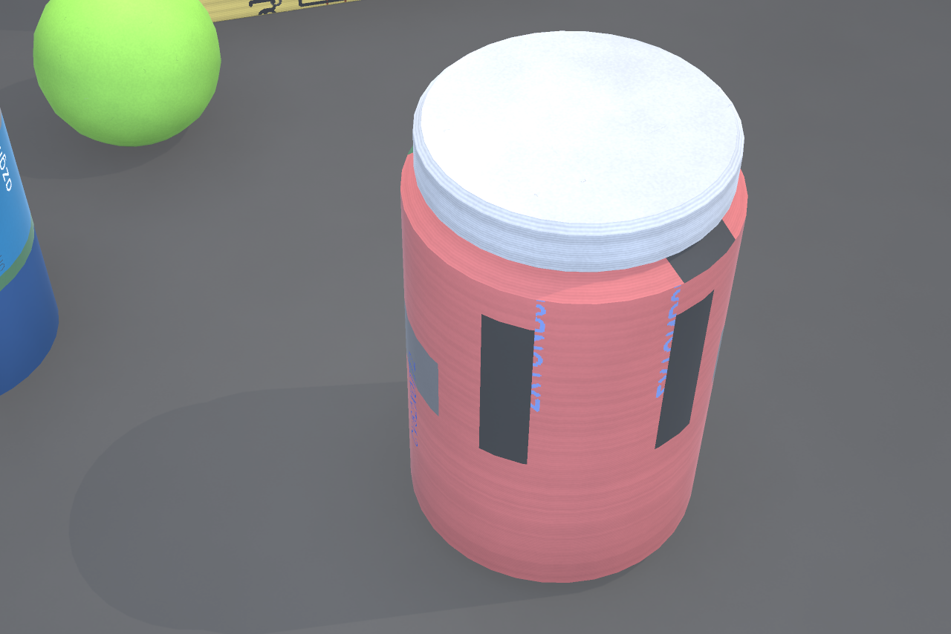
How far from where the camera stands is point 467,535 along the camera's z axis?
39.7 cm

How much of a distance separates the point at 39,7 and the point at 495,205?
384 millimetres

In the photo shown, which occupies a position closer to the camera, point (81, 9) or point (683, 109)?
point (683, 109)

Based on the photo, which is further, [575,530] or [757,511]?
[757,511]

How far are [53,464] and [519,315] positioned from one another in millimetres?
188

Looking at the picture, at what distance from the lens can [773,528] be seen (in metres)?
0.42

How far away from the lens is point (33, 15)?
0.61m

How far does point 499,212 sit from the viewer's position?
0.31 m

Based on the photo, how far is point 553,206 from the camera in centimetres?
31.2

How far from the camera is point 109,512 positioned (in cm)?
42.3

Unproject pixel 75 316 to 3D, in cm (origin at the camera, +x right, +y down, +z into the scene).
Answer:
(-14.0, 0.0, 48.2)

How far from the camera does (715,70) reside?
590 mm

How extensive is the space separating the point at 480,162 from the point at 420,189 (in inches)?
0.76

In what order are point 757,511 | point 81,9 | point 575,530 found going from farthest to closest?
point 81,9
point 757,511
point 575,530

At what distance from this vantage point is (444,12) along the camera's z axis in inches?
24.43

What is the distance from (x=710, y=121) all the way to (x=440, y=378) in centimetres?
9.5

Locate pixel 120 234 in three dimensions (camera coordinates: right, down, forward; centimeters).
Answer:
(-13.2, -3.1, 51.3)
